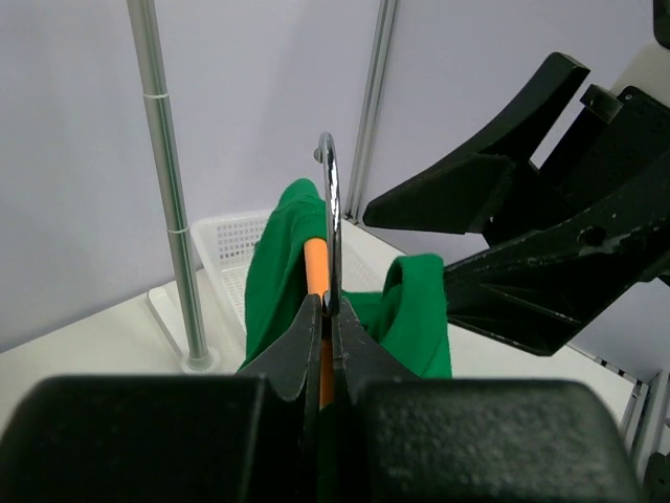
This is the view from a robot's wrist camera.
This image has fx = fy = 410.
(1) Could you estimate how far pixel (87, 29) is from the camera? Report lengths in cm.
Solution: about 47.7 cm
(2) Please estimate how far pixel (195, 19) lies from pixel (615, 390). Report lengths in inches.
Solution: about 34.4 in
